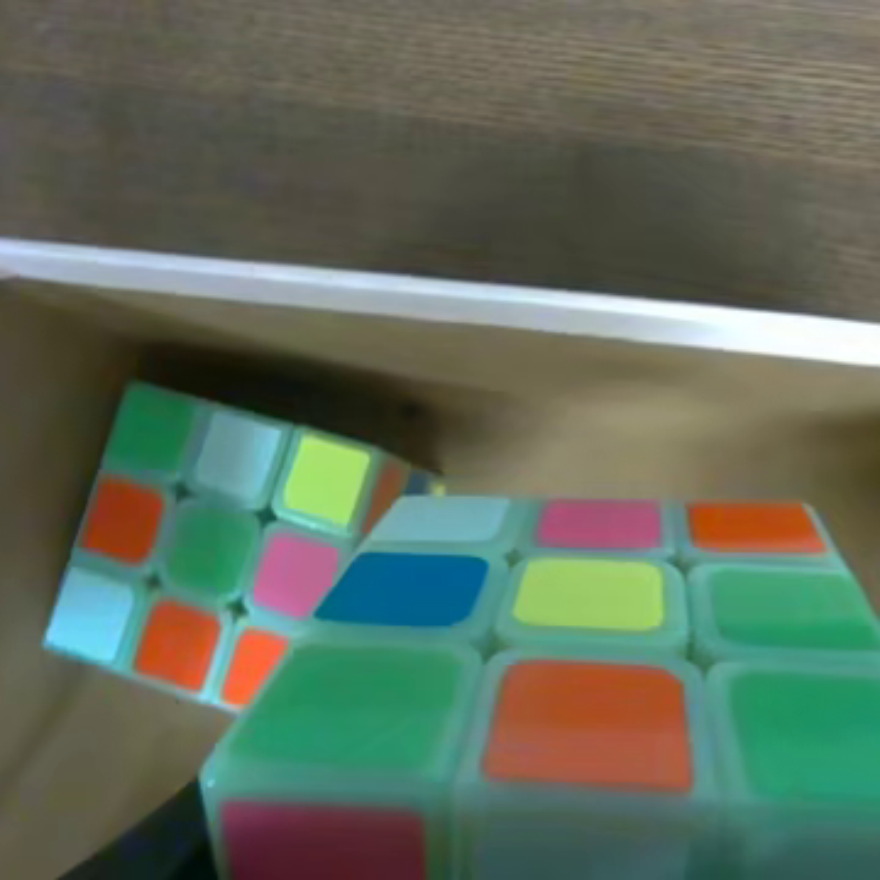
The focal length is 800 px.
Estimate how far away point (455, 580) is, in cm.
9.0
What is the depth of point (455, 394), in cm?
20.8
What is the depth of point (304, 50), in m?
0.236
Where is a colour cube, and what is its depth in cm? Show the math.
Position in the image: (238, 499)
Edges: (197, 697), (284, 425)
Apparent span = √((284 - 197)² + (697 - 425)²) = 286 px
True span ≈ 5.6 cm
Distance = focal length × true span / apparent span = 800 × 5.6 / 286 = 15.7 cm
